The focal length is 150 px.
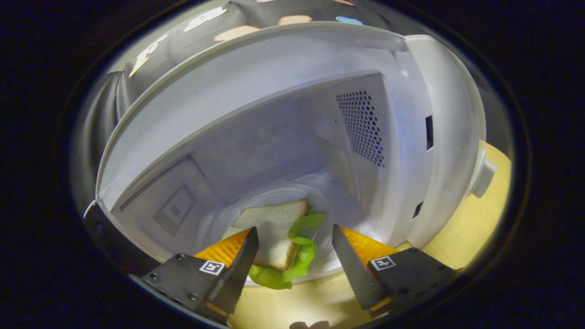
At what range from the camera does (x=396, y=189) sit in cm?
8.9

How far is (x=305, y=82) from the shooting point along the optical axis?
1.85 inches

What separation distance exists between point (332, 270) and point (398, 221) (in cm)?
9.8

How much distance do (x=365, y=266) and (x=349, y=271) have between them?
27 millimetres

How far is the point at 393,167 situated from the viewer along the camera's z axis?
0.083 m

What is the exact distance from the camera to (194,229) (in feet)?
0.658

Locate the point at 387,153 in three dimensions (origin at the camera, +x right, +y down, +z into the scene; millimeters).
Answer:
(63, -11, 84)

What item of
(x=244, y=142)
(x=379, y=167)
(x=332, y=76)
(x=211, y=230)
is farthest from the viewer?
(x=244, y=142)

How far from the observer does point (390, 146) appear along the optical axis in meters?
0.078

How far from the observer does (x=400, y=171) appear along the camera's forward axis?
7.8 centimetres

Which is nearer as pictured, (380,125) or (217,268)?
(217,268)

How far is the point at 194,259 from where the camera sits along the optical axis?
0.059 meters

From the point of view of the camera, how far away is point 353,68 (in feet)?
0.145

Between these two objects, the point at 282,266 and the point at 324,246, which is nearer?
the point at 282,266

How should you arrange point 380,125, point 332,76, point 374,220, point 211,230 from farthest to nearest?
point 211,230, point 374,220, point 380,125, point 332,76

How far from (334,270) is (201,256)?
0.142 meters

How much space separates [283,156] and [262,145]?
52 millimetres

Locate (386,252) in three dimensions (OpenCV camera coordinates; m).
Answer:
(0.065, 0.068, 0.070)

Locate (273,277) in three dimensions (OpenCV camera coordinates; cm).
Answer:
(-2.0, 12.2, 10.4)

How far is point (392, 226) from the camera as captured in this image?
0.354 ft

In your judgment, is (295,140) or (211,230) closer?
(211,230)

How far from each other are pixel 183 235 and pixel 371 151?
0.939 feet

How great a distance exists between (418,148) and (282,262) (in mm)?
153
